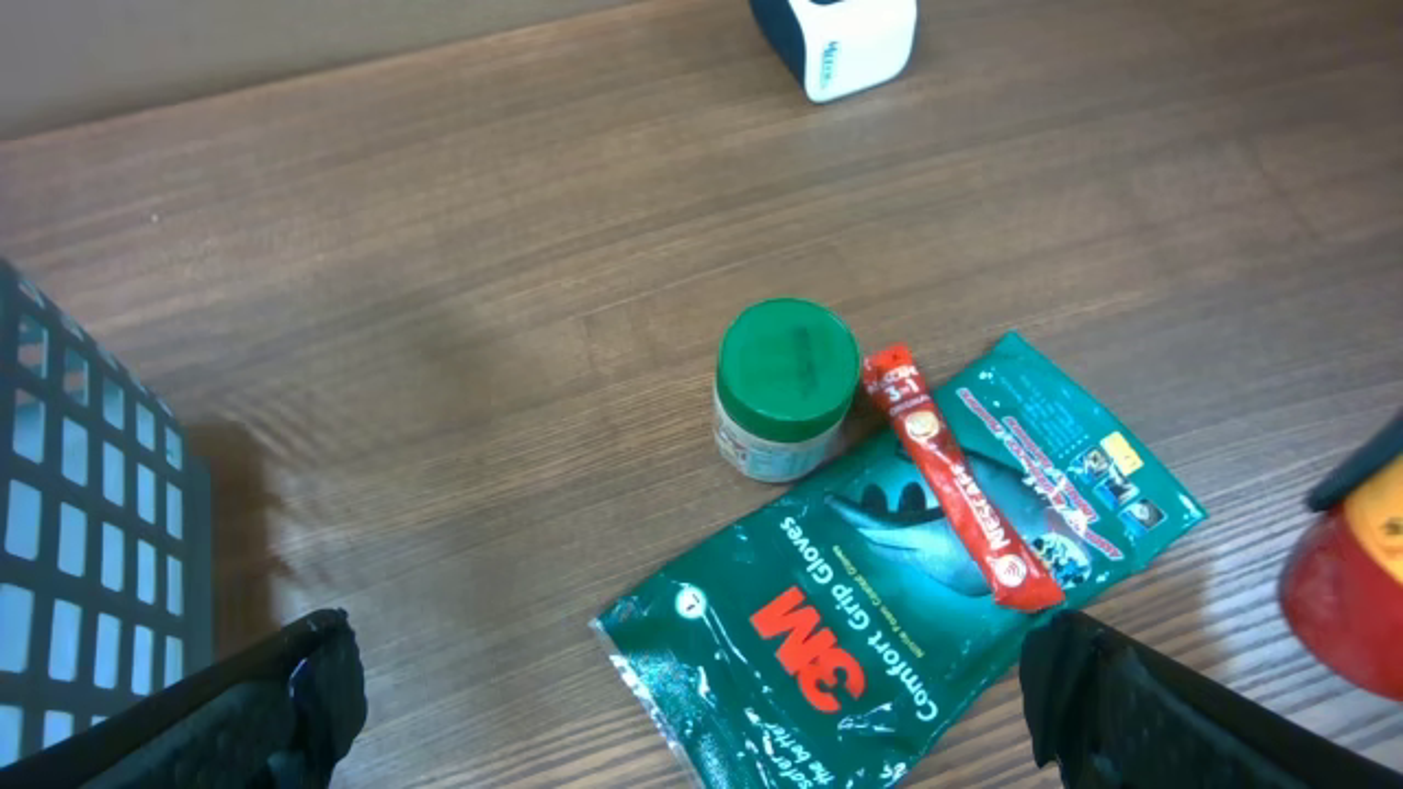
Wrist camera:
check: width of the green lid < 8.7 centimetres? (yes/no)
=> Yes
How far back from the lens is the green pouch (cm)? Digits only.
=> 33.4
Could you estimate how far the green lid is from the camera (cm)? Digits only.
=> 32.6
